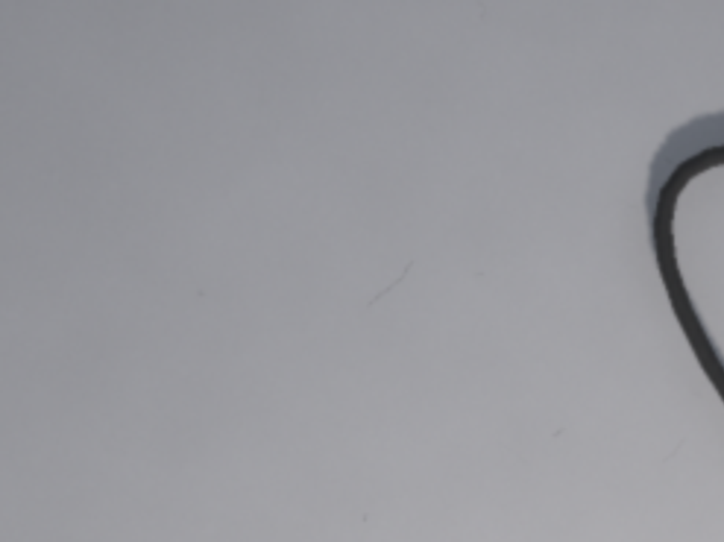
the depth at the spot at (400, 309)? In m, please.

About 0.219 m from the camera.

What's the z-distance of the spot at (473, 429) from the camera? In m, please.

It's 0.219 m away.

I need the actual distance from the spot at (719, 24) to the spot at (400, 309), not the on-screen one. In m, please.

They're about 0.108 m apart.

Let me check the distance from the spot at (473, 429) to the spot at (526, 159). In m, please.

I get 0.072 m.

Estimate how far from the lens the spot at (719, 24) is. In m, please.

Somewhere near 0.195 m.

